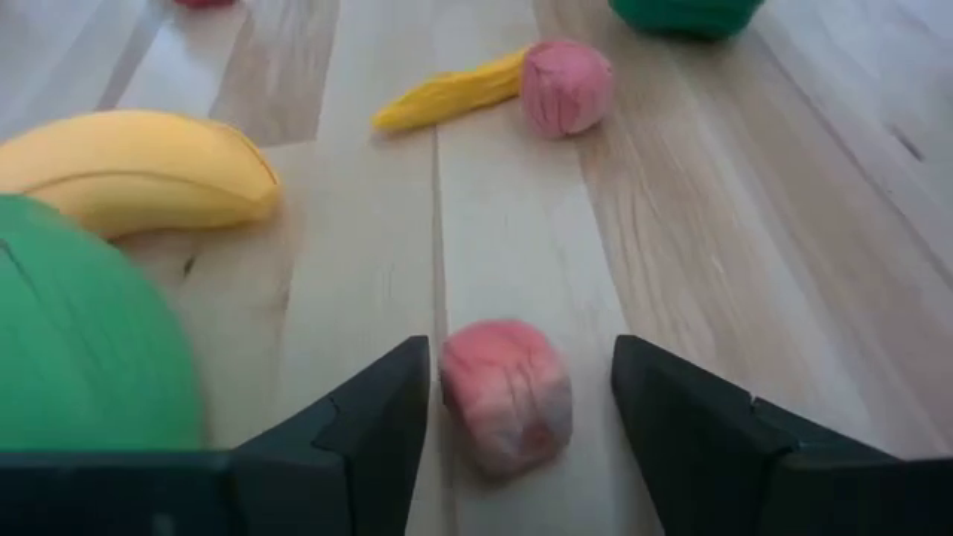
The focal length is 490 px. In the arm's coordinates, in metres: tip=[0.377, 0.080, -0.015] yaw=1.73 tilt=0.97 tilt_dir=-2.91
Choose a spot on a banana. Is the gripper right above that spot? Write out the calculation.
Banana: pixel (137, 170)
Where the gripper would land: (526, 353)
Gap right in the image ≈ -0.103 m
Gap up in the image ≈ 0.049 m
Image right, in the arm's axes = (cos(yaw), sin(yaw)) = (cos(1.73), sin(1.73)) = (-0.159, 0.987)
Image up, in the arm's axes = (-sin(yaw), cos(yaw)) = (-0.987, -0.159)
Move = gap right × image right + gap up × image up = -0.103 × (-0.159, 0.987) + 0.049 × (-0.987, -0.159) = (-0.032, -0.109) m
New position = tip + move = (0.377, 0.080) + (-0.032, -0.109) = (0.345, -0.029) m
Distance to move = √((-0.032)² + (-0.109)²) = 0.114 m
Lined up (within 0.02 m)? 0.114 ≥ 0.02, so no
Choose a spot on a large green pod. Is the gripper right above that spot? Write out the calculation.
Large green pod: pixel (97, 372)
Where the gripper would land: (526, 353)
Gap right in the image ≈ -0.078 m
Gap up in the image ≈ -0.013 m
Image right, in the arm's axes = (cos(yaw), sin(yaw)) = (cos(1.73), sin(1.73)) = (-0.159, 0.987)
Image up, in the arm's axes = (-sin(yaw), cos(yaw)) = (-0.987, -0.159)
Move = gap right × image right + gap up × image up = -0.078 × (-0.159, 0.987) + (-0.013) × (-0.987, -0.159) = (0.025, -0.075) m
New position = tip + move = (0.377, 0.080) + (0.025, -0.075) = (0.402, 0.005) m
Distance to move = √(0.025² + (-0.075)²) = 0.079 m
Lined up (within 0.02 m)? 0.079 ≥ 0.02, so no
